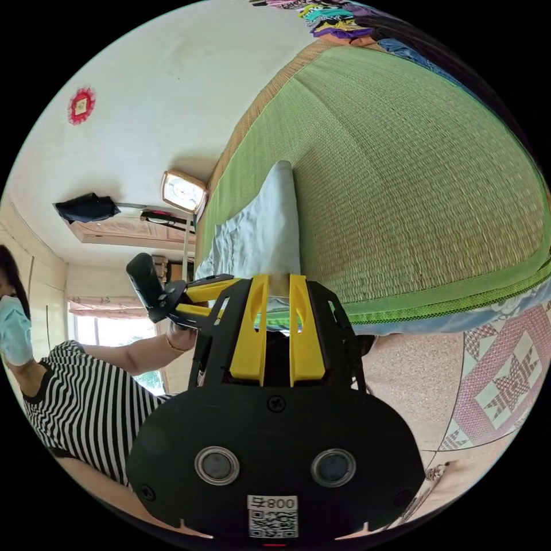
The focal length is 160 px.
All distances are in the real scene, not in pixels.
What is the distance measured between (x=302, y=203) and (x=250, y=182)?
253mm

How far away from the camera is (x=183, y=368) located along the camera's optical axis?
7.363 ft

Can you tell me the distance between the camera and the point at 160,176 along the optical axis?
2.500 ft

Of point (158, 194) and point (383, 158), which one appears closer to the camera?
point (383, 158)

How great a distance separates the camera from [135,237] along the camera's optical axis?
5.022 ft

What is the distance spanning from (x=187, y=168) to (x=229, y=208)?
633 mm

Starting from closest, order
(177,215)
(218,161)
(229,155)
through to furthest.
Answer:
(229,155) → (218,161) → (177,215)

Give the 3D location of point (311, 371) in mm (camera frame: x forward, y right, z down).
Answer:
(60, 15, 38)

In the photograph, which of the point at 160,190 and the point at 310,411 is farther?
the point at 160,190

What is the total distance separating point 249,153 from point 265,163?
15.2 cm

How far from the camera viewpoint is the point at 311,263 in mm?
196

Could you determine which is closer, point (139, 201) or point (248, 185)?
point (248, 185)

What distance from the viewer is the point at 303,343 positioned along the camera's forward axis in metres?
0.071

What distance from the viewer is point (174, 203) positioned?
3.196 ft

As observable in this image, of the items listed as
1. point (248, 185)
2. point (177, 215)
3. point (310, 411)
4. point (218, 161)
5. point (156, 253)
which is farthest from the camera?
point (156, 253)

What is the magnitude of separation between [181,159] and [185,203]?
34.0cm

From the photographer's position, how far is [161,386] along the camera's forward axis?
200.9cm

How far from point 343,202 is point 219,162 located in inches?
34.83

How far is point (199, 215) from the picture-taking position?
1.006 meters

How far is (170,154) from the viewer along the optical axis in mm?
634

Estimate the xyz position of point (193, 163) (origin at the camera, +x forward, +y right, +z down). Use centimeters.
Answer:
(74.1, -48.1, -68.9)

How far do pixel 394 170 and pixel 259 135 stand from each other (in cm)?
44.3

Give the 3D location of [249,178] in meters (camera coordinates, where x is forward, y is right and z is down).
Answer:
(0.396, -0.071, -0.284)
